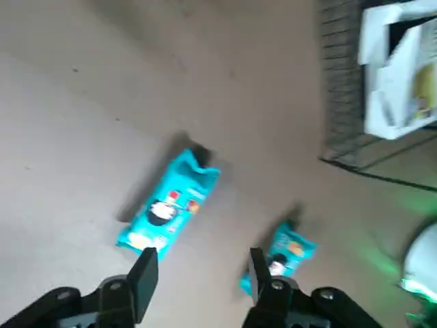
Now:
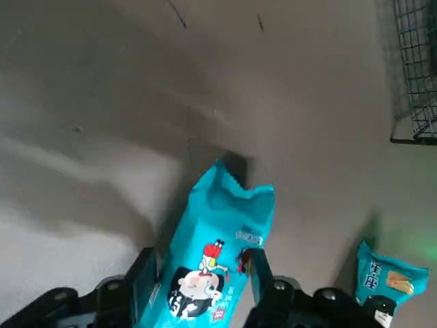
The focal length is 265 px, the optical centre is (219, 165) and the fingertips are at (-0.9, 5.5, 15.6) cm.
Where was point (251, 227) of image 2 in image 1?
[198, 189]
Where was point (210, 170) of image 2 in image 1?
[181, 153]
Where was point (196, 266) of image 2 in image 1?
[163, 200]
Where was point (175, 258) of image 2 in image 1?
[154, 194]
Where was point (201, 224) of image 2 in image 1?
[171, 180]
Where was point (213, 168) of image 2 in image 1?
[185, 152]
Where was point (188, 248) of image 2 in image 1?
[162, 190]
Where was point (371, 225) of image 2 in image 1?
[296, 212]
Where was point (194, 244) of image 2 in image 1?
[165, 189]
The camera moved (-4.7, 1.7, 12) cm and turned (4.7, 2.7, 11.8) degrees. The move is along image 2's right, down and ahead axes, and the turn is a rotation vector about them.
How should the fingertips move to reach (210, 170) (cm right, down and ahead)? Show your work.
In image 1: (181, 153)
Lens distortion: small
With the camera's turn undone = (181, 153) rotated by (-4.7, -2.7, -11.8) degrees = (169, 184)
Parallax in x = 169 - 210 = -41 px
Pixels from centre = 169 - 219 = -50 px
Depth = (focal length * move right - pixels from centre * move ahead) / parallax = (265 * (-4.7) - (-50) * 12) / (-41) = (-1245.5 - (-600)) / (-41) = -645.5 / (-41) = 15.7 cm
Right of the camera = (x - centre x) * depth / focal length = (210 - 219) * 15.7 / 265 = -0.5 cm
Down from the camera = (y - centre y) * depth / focal length = (170 - 165) * 15.7 / 265 = 0.3 cm
Offset = (right, down, depth) - fingertips = (-0.5, 0.3, 15.7) - (-0.9, 5.5, 15.6) = (0.4, -5.2, 0.1) cm
Between the fingers? no
